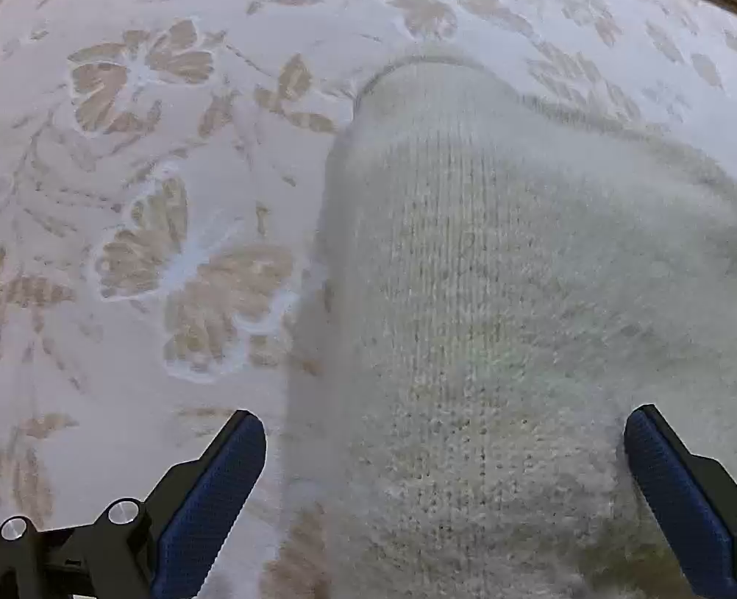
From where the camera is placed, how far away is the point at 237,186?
8.78 inches

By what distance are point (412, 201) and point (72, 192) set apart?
198 mm

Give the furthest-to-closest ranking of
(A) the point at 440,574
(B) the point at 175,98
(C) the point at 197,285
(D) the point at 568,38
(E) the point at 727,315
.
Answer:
1. (D) the point at 568,38
2. (B) the point at 175,98
3. (C) the point at 197,285
4. (E) the point at 727,315
5. (A) the point at 440,574

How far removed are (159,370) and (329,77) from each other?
20.7cm

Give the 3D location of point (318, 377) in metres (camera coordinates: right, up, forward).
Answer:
(-0.020, -0.031, 0.177)

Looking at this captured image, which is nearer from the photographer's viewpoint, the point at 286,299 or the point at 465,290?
the point at 465,290

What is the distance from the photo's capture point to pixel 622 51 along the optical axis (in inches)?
13.65

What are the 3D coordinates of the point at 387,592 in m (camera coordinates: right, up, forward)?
(0.002, -0.069, 0.092)

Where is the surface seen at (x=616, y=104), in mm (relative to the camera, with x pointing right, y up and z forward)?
(193, 158, 299)

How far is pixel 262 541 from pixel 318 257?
0.12 meters

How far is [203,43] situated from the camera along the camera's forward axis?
0.28 meters

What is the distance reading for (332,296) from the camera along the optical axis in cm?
19.6

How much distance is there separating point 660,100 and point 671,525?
1.262 feet

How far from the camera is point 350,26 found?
0.31 m

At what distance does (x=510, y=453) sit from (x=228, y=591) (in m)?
0.12

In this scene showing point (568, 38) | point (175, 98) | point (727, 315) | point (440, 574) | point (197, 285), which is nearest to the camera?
point (440, 574)

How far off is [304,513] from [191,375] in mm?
69

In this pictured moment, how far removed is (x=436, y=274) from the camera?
0.12 m

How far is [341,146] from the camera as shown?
0.24 metres

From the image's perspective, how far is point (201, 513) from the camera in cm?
8.2

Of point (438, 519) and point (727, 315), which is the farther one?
point (727, 315)

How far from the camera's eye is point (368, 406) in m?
0.12

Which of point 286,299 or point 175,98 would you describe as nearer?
point 286,299
